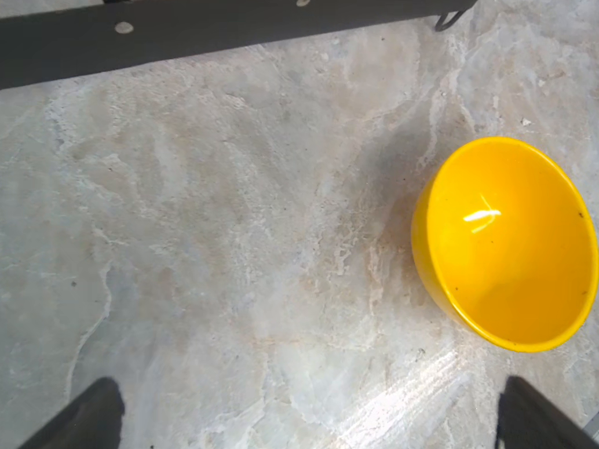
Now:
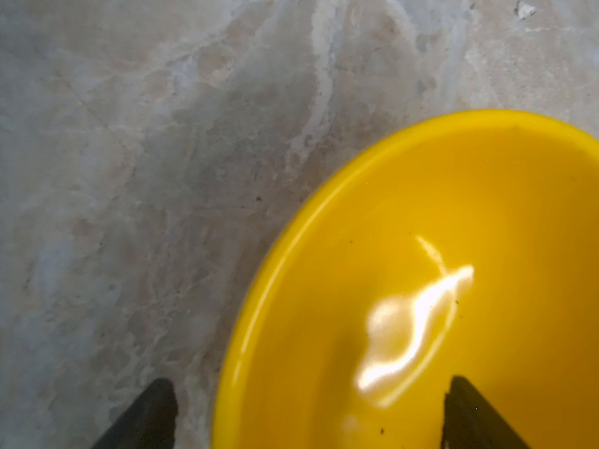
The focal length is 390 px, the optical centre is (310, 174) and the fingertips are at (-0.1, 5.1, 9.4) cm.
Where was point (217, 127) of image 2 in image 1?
[389, 146]
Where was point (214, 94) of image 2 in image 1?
[389, 133]
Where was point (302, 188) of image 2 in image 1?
[422, 178]
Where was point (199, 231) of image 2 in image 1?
[380, 187]
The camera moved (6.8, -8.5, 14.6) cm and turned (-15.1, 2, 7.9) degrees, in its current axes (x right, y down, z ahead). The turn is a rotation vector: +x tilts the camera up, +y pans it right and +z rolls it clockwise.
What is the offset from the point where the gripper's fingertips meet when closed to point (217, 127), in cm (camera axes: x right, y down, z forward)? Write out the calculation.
In image 1: (389, 146)
Lens distortion: small
Without the rotation = (389, 146) rotated by (15.1, -2, -7.9) degrees = (367, 28)
Parallax in x = 367 − 217 = 150 px
Pixels from centre = 367 − 310 = 57 px
Depth = (focal length × move right − pixels from centre × move ahead) / parallax = (390 × 6.8 − 57 × 14.6) / 150 = (2652 − 832.2) / 150 = 1819.8 / 150 = 12.1 cm
Right of the camera = (x − centre x) × depth / focal length = (217 − 310) × 12.1 / 390 = -2.9 cm
Down from the camera = (y − centre y) × depth / focal length = (127 − 174) × 12.1 / 390 = -1.5 cm
Offset = (right, down, depth) − fingertips = (-2.9, -1.5, 12.1) − (-0.1, 5.1, 9.4) = (-2.8, -6.6, 2.7) cm
Is that point where the fingertips would close? no
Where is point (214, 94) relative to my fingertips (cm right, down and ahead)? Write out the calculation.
In image 1: (389, 133)
Lens distortion: small
Without the rotation = (389, 133) rotated by (15.1, -2, -7.9) degrees = (366, 14)
Parallax in x = 366 − 214 = 152 px
Pixels from centre = 366 − 310 = 56 px
Depth = (focal length × move right − pixels from centre × move ahead) / parallax = (390 × 6.8 − 56 × 14.6) / 152 = (2652 − 817.6) / 152 = 1834.4 / 152 = 12.1 cm
Right of the camera ≈ -3.0 cm
Down from the camera ≈ -2.3 cm
Offset = (right, down, depth) − fingertips = (-3.0, -2.3, 12.1) − (-0.1, 5.1, 9.4) = (-2.9, -7.4, 2.7) cm
Is that point where the fingertips would close? no
